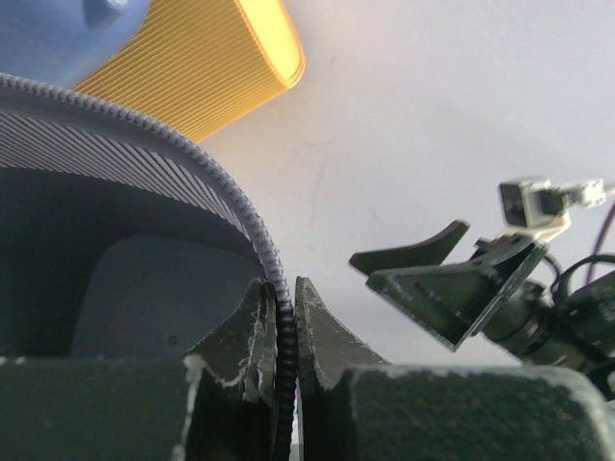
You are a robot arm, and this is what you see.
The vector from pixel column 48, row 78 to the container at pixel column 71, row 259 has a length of 24.2 centimetres.
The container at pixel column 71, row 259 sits 21.4 centimetres from the camera.
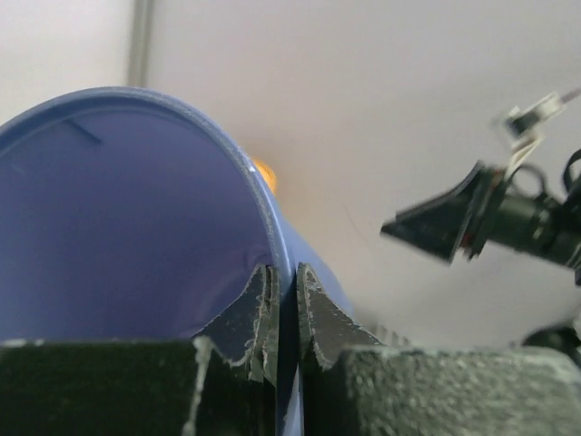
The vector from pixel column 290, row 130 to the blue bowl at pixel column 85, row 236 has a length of 64.9 centimetres.
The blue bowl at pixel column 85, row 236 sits 21.5 centimetres from the camera.
